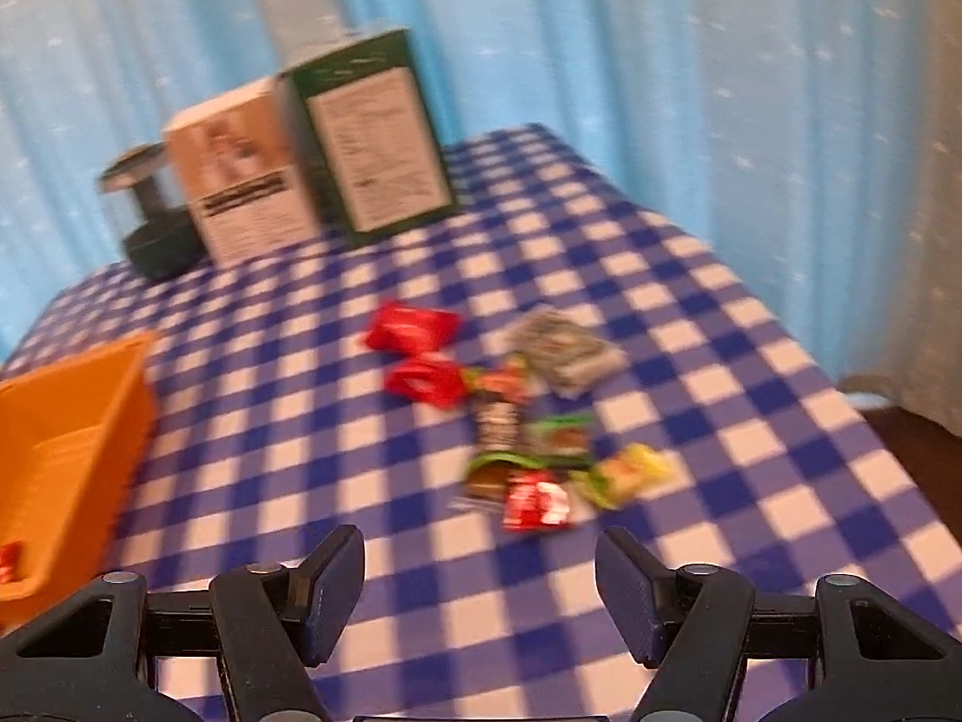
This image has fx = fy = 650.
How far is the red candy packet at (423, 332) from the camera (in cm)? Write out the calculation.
True span ≈ 6.2 cm
Endpoints: (372, 322), (453, 339)
Apparent span = √((453 - 372)² + (339 - 322)²) = 83 px
Depth = focal length × true span / apparent span = 650 × 6.2 / 83 = 48.6 cm
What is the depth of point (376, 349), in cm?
48.9
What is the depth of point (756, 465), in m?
0.33
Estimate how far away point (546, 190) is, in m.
0.66
